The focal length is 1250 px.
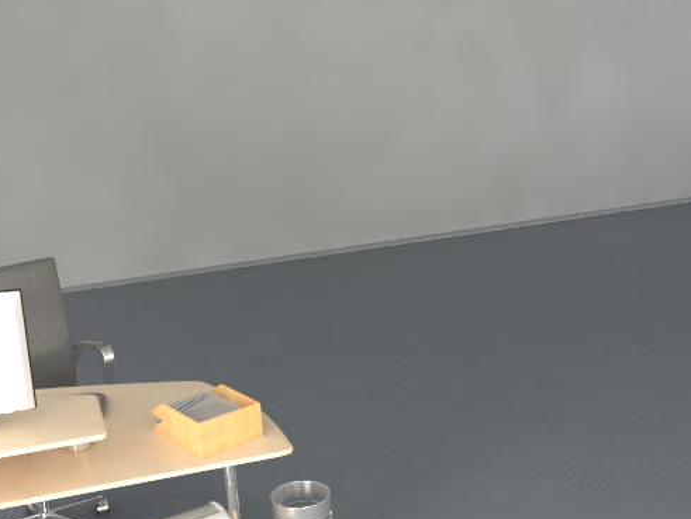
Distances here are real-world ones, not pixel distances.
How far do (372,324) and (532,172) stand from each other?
236cm

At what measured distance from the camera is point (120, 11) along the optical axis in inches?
309

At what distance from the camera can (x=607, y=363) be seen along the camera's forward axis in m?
6.34

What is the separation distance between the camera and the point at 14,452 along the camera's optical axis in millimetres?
3619

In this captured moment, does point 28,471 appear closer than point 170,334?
Yes

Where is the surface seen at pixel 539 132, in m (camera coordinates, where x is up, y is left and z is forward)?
(0.91, -1.39, 8.88)

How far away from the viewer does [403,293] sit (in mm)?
7677

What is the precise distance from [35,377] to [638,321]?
3.44 metres

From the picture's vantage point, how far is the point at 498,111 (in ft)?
28.7

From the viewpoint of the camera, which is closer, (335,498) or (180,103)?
(335,498)

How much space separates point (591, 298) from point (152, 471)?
4102mm

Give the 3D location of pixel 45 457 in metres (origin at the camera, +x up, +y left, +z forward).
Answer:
(-0.62, 0.94, 3.93)

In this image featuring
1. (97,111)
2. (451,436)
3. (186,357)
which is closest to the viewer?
(451,436)

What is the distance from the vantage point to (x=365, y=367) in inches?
256

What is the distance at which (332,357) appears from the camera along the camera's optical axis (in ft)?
21.9

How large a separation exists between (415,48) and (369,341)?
2.47m

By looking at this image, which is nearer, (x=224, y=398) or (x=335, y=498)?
(x=224, y=398)

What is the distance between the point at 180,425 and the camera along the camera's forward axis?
3.91m

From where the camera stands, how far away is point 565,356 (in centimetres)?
647

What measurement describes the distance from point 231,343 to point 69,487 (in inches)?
130

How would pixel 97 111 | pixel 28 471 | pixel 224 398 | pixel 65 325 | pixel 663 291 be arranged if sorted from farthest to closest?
pixel 97 111
pixel 663 291
pixel 65 325
pixel 224 398
pixel 28 471

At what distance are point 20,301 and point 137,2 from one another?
14.9 feet

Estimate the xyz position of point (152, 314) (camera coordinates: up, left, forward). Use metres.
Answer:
(-0.33, 1.17, 7.61)
